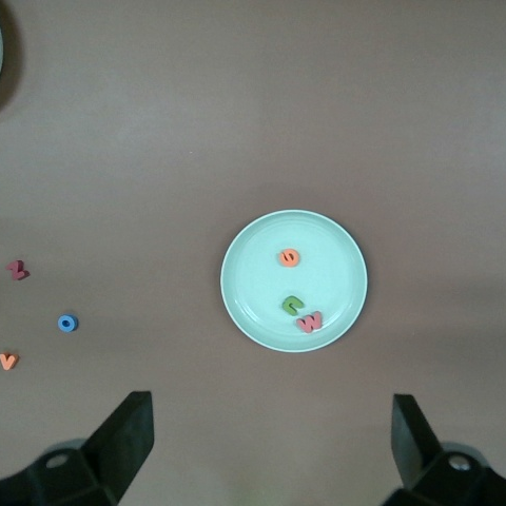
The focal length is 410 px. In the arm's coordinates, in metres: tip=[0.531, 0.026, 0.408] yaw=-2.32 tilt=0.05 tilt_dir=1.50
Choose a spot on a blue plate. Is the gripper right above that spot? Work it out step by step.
Blue plate: at (329, 281)
Spot straight below the gripper: (303, 254)
Offset right in the picture ≈ 0.035 m
Offset up in the picture ≈ -0.039 m
Picture right, in the arm's axes = (cos(yaw), sin(yaw)) = (cos(-2.32), sin(-2.32)) = (-0.681, -0.732)
Picture up, in the arm's axes = (-sin(yaw), cos(yaw)) = (0.732, -0.681)
Move = offset right × picture right + offset up × picture up = 0.035 × (-0.681, -0.732) + (-0.039) × (0.732, -0.681) = (-0.052, 0.001) m
New position = tip + move = (0.531, 0.026) + (-0.052, 0.001) = (0.479, 0.027) m
Length of the move = √((-0.052)² + 0.001²) = 0.052 m
Lined up (within 0.02 m)? 0.052 ≥ 0.02, so no
